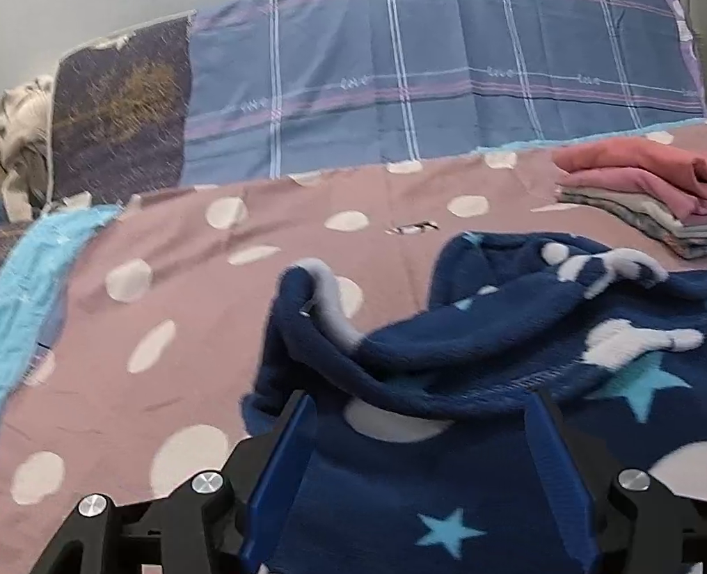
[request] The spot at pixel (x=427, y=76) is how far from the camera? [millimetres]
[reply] It's roughly 900 mm from the lens.
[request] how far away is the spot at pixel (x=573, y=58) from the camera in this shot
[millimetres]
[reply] The camera is 883 mm from the spot at pixel (x=573, y=58).
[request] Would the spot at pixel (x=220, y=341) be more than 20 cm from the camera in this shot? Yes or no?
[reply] yes
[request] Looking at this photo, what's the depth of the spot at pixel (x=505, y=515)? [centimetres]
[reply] The spot at pixel (x=505, y=515) sits about 15.5 cm away.
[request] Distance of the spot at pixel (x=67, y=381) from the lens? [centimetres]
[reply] The depth is 39.0 cm.
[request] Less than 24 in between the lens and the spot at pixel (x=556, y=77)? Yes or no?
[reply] no
